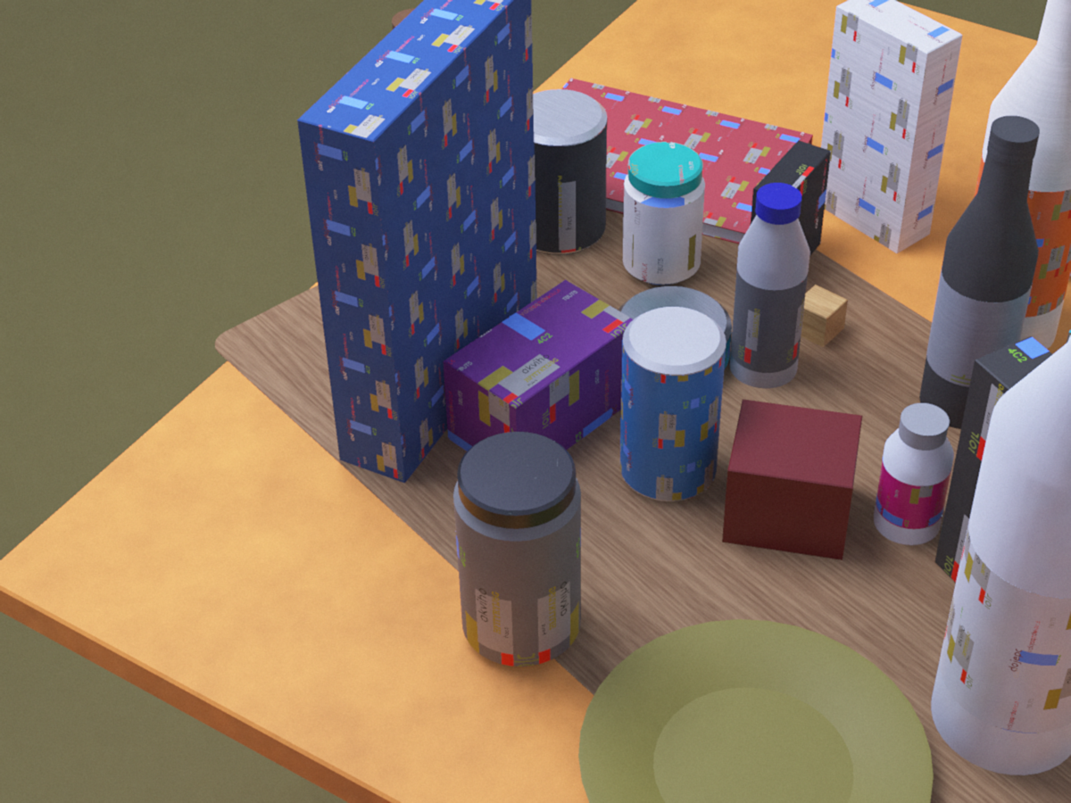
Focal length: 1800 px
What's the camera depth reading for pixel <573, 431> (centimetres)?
In camera coordinates, pixel <573, 431> has a depth of 124.4 cm.
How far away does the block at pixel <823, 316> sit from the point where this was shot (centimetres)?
As far as I can tell, the block at pixel <823, 316> is 130.9 cm from the camera.
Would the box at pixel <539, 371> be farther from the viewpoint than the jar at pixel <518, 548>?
yes
